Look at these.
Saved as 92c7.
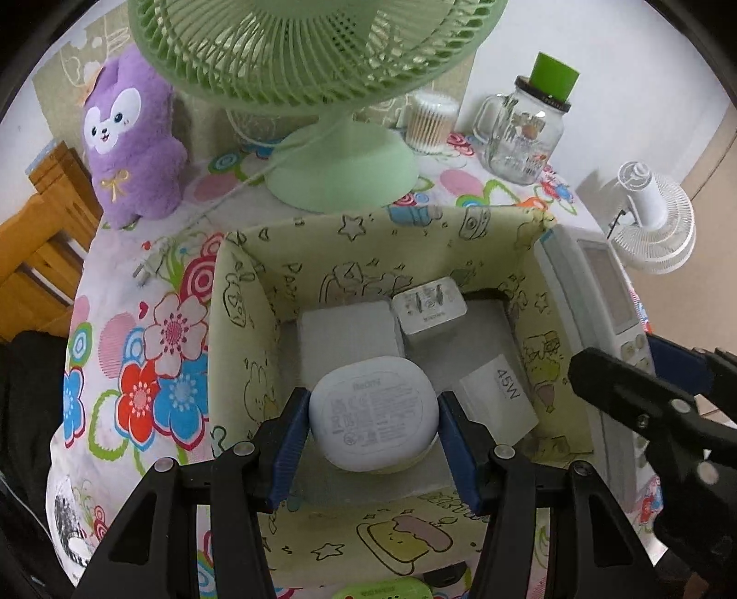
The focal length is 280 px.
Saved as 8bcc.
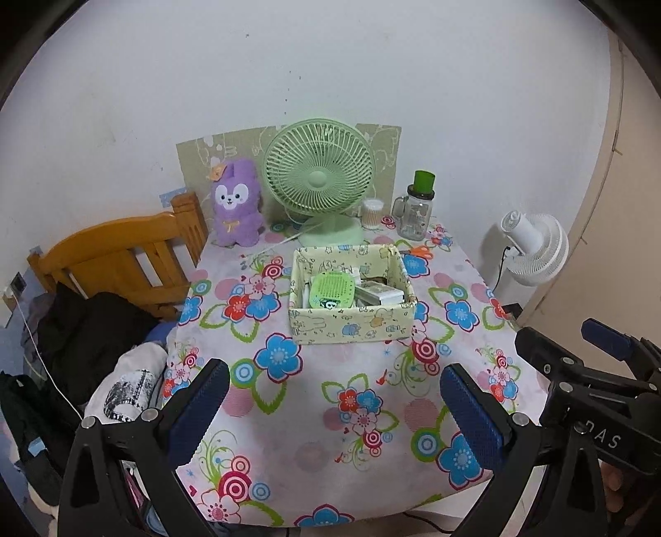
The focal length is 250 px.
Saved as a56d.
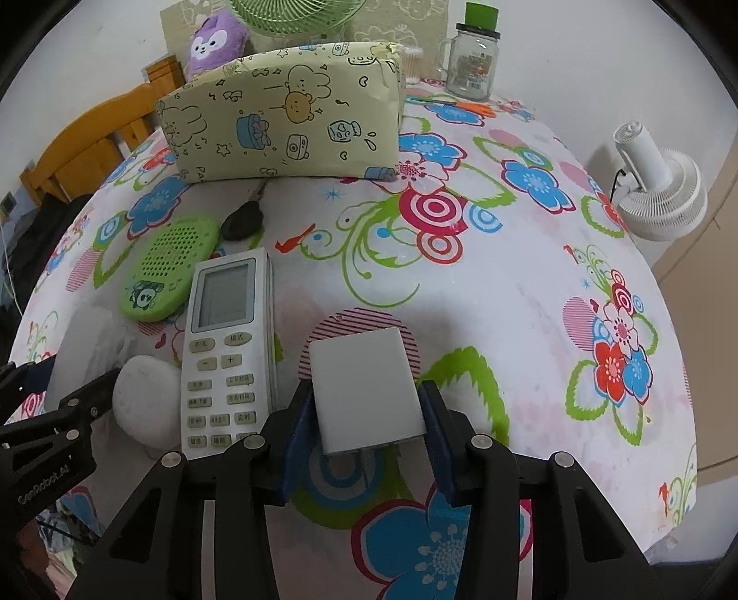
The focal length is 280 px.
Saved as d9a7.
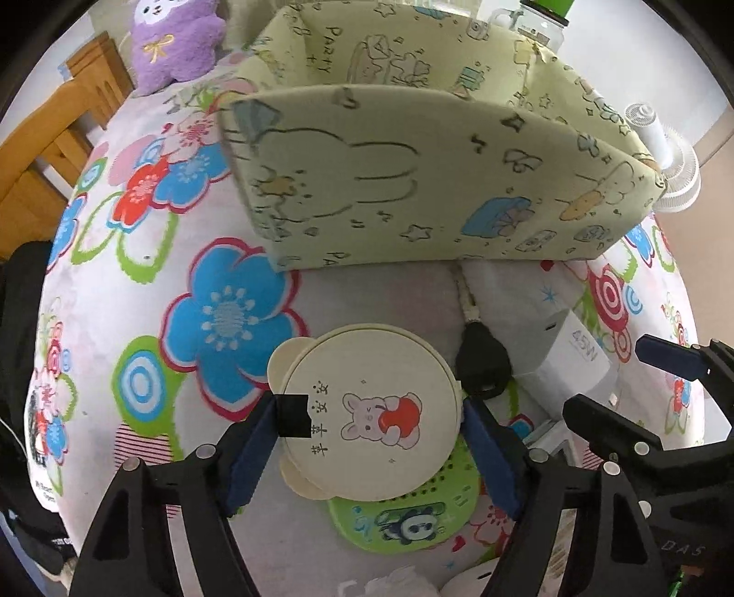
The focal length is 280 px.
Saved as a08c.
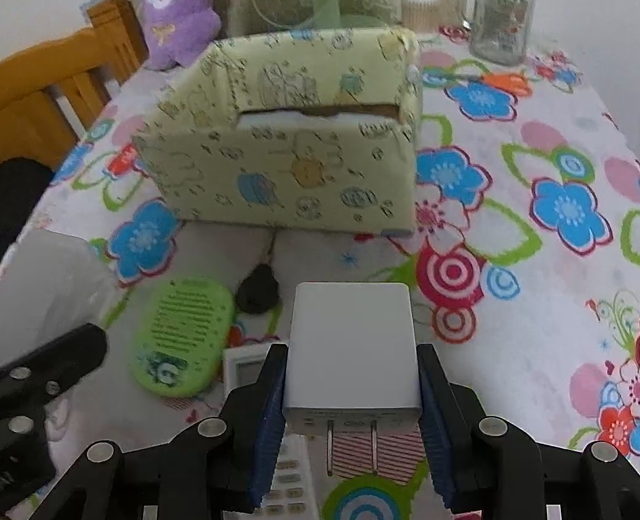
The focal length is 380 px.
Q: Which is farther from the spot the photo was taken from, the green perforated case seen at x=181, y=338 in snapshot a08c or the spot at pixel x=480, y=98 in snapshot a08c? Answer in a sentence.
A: In terms of distance to the camera, between the green perforated case seen at x=181, y=338 in snapshot a08c and the spot at pixel x=480, y=98 in snapshot a08c the larger belongs to the spot at pixel x=480, y=98 in snapshot a08c.
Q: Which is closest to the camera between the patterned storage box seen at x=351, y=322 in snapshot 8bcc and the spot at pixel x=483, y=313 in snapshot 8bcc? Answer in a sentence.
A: Comparing the patterned storage box seen at x=351, y=322 in snapshot 8bcc and the spot at pixel x=483, y=313 in snapshot 8bcc, the smaller distance from the camera belongs to the patterned storage box seen at x=351, y=322 in snapshot 8bcc.
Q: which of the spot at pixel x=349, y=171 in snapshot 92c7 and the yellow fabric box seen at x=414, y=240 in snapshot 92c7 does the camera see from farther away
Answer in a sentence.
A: Comparing how far the spot at pixel x=349, y=171 in snapshot 92c7 and the yellow fabric box seen at x=414, y=240 in snapshot 92c7 are from the camera, the farther is the spot at pixel x=349, y=171 in snapshot 92c7.
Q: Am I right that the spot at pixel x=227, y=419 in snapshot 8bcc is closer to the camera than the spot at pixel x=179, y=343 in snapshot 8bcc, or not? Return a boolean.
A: true
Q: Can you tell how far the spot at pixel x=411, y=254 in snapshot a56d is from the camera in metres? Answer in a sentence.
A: In camera coordinates, the spot at pixel x=411, y=254 in snapshot a56d has a depth of 0.167 meters.
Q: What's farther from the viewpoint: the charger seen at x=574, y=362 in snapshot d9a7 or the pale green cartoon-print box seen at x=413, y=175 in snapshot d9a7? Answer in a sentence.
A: Comparing the charger seen at x=574, y=362 in snapshot d9a7 with the pale green cartoon-print box seen at x=413, y=175 in snapshot d9a7, the object at greater depth is the charger.
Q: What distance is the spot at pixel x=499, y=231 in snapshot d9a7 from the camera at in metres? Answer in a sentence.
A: From the look of it, the spot at pixel x=499, y=231 in snapshot d9a7 is 0.110 meters from the camera.
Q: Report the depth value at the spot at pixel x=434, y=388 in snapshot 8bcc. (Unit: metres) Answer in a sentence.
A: The spot at pixel x=434, y=388 in snapshot 8bcc appears at a camera distance of 0.377 meters.
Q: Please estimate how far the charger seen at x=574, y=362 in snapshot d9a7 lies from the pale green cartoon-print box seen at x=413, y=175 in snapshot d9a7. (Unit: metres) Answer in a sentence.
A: The distance separating the charger seen at x=574, y=362 in snapshot d9a7 and the pale green cartoon-print box seen at x=413, y=175 in snapshot d9a7 is roughly 0.118 meters.
